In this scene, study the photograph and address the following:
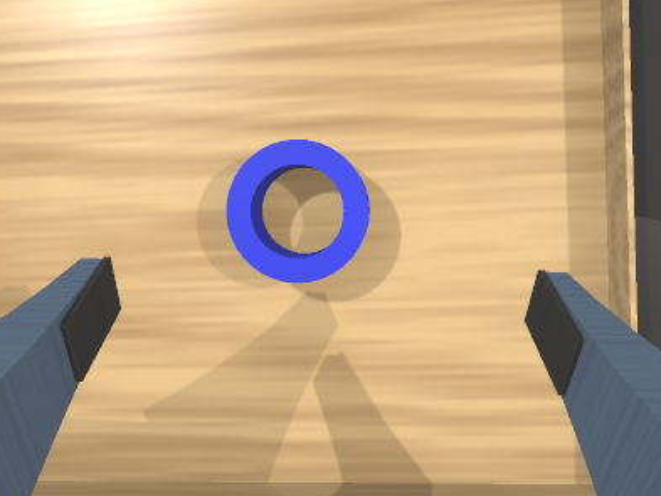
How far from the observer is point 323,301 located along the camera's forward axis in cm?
20.5

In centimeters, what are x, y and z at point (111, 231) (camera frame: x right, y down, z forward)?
(-8.5, -0.7, 21.0)

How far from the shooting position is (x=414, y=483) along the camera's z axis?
20.7 centimetres

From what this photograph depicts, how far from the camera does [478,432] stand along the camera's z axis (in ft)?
0.668

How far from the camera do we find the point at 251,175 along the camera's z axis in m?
0.184

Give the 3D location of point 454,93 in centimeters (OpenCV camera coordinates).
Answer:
(4.5, -5.6, 19.4)

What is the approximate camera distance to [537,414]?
0.660 feet

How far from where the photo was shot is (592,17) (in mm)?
187

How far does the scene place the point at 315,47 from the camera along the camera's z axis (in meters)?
0.197

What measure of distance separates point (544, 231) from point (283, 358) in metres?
0.107

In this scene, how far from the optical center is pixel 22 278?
0.704 ft
